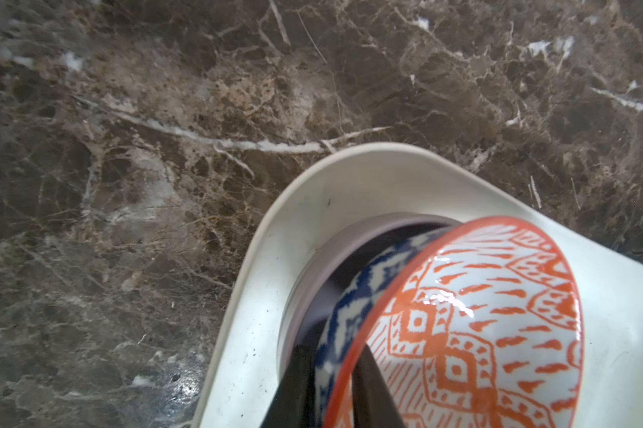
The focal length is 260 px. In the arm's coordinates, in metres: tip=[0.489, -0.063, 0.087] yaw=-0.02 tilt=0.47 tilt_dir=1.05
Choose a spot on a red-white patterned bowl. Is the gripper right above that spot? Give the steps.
Red-white patterned bowl: at (483, 322)
Spot straight below the gripper: (301, 293)
Offset right in the picture ≈ 0.095 m
Offset up in the picture ≈ -0.008 m
Picture right, in the arm's axes = (cos(yaw), sin(yaw)) = (cos(-0.02), sin(-0.02)) = (1.000, -0.020)
Picture up, in the arm's axes = (-sin(yaw), cos(yaw)) = (0.020, 1.000)
Move = offset right · picture right + offset up · picture up = 0.095 · (1.000, -0.020) + (-0.008) · (0.020, 1.000) = (0.095, -0.010) m
Target = tip + move = (0.489, -0.063) + (0.095, -0.010) = (0.584, -0.073) m
Distance to move = √(0.095² + (-0.010)²) = 0.096 m
Lined up (within 0.02 m)? 0.096 ≥ 0.02, so no
